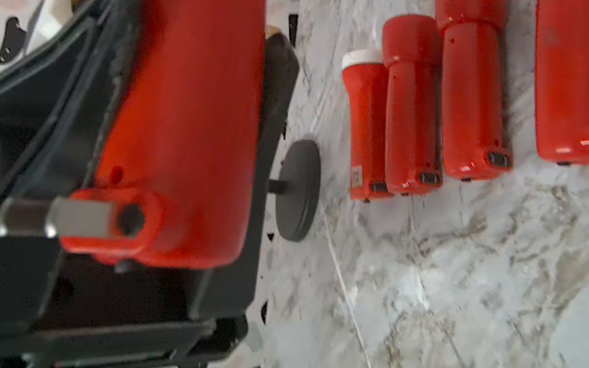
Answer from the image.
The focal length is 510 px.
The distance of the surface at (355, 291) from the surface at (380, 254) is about 0.05 meters.
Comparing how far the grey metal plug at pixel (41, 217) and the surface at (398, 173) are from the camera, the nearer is the grey metal plug at pixel (41, 217).
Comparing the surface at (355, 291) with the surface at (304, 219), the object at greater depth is the surface at (304, 219).
